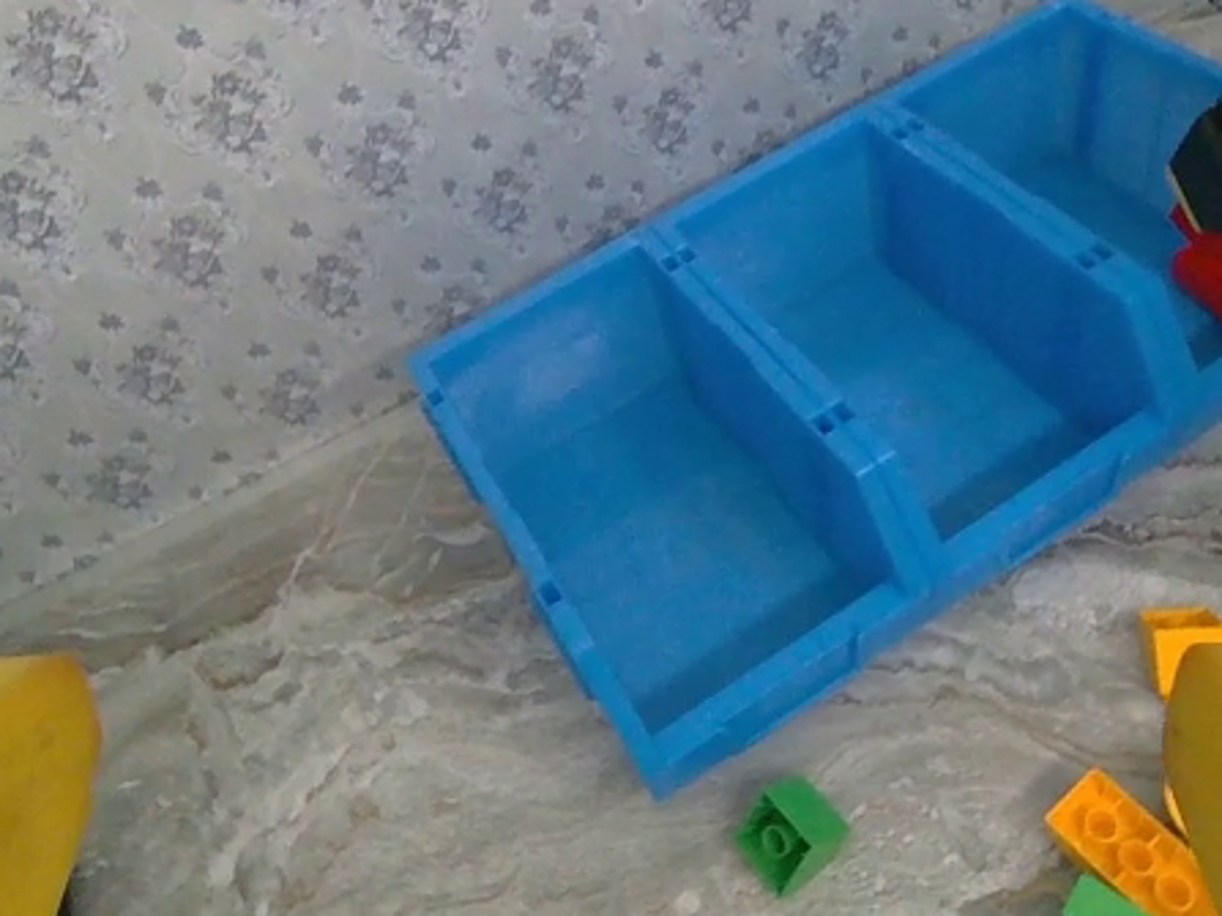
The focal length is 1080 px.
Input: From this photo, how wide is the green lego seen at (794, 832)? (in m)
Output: 0.043m
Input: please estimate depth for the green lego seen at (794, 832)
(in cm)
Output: I'd estimate 45.4cm.
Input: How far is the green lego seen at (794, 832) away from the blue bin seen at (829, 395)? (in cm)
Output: Just about 18.8cm.
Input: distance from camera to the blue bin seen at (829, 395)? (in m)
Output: It's about 0.488m away.
